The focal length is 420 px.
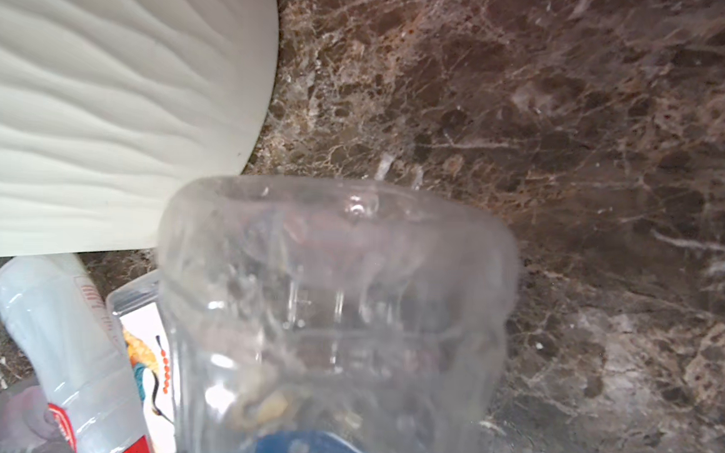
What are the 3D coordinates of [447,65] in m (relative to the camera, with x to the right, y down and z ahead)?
(0.036, -0.067, 0.198)

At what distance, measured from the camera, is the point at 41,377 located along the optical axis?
0.214 m

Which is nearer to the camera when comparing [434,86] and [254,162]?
[434,86]

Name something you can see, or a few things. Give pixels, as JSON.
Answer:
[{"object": "clear plastic bottle", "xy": [335, 343]}]

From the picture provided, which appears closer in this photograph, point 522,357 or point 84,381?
point 522,357

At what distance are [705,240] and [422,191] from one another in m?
0.098

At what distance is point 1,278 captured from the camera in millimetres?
219

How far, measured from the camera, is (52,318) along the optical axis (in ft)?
0.717

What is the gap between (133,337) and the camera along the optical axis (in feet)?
0.562

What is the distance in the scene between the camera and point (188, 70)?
0.172m

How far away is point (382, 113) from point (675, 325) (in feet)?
0.446

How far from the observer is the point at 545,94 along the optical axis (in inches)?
7.24

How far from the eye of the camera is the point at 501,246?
0.186 m

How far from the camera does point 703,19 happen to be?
168mm

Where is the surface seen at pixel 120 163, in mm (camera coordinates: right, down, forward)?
(-101, -25, 163)

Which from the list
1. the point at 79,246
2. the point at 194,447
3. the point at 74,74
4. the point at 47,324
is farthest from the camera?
the point at 47,324

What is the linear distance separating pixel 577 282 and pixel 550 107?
65 millimetres

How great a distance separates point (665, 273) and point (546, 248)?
0.037m
